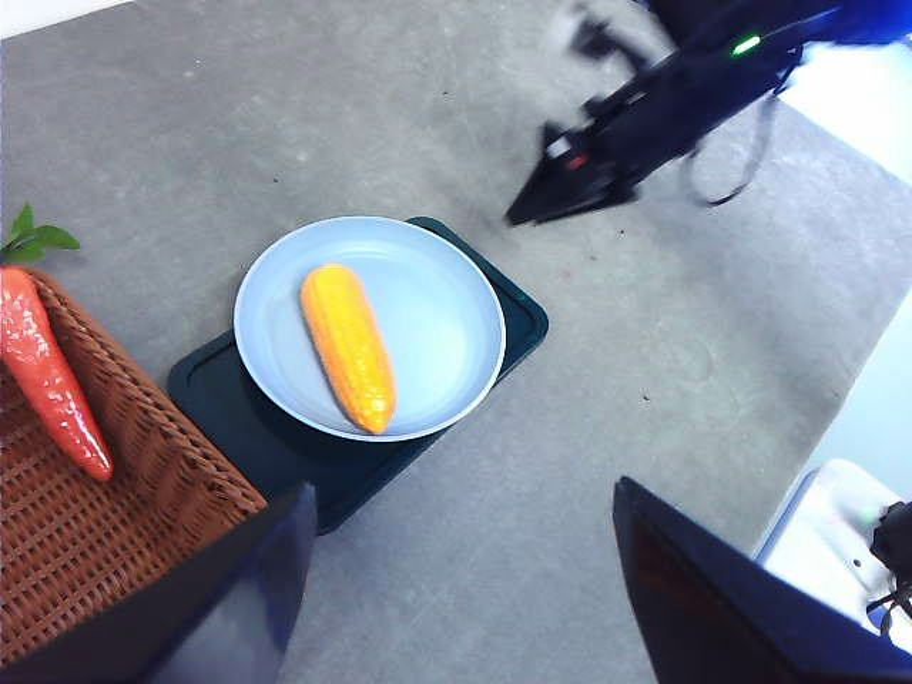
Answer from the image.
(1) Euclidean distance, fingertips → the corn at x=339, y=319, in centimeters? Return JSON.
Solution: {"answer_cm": 36.7}
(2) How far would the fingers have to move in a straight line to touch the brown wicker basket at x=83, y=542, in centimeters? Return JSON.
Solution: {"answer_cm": 35.4}
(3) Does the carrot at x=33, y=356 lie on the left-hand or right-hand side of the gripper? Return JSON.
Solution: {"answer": "left"}
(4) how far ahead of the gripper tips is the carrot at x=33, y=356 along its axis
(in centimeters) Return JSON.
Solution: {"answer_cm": 25.5}
